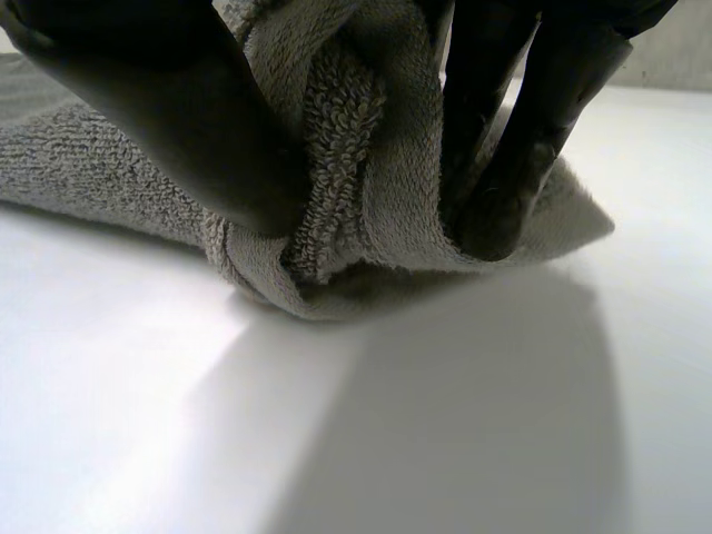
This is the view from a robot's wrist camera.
Input: For this image, determine the depth of the surface at (691, 92). Report lengths in centimetres. Tell me briefly.
Output: Maybe 54.4 cm.
Input: Please tell me the depth of the surface at (655, 201) as seen from the camera. Report lengths in centimetres. Answer in a sentence.
Output: It's roughly 23.0 cm from the lens.
Input: I want to know how far the surface at (670, 35) is from the camera. Report lengths in centimetres. Tell me briefly.
Output: Around 52.8 cm.
Input: Please tell me the depth of the surface at (709, 111) as seen from the camera. Report lengths in centimetres. Tell me briefly.
Output: About 45.5 cm.
